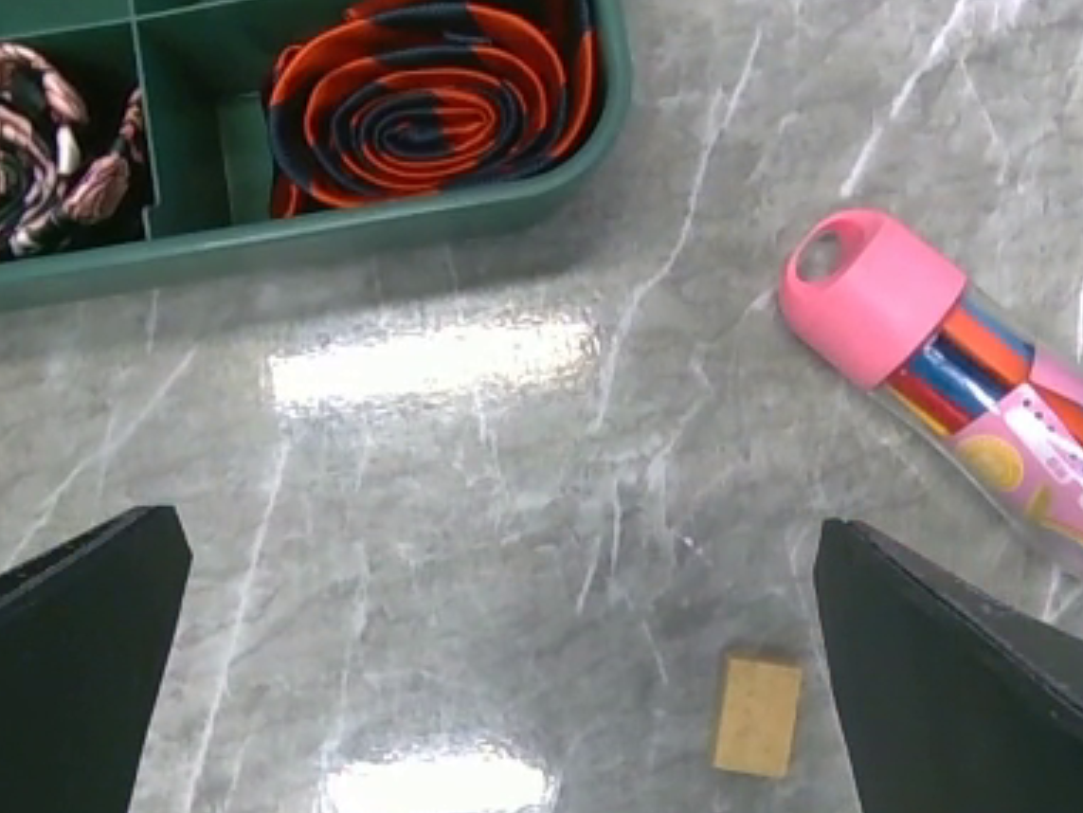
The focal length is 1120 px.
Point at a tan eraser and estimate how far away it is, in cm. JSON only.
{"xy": [757, 720], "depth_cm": 32.3}
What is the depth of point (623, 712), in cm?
33.6
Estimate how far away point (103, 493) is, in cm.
34.0
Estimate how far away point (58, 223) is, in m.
0.260
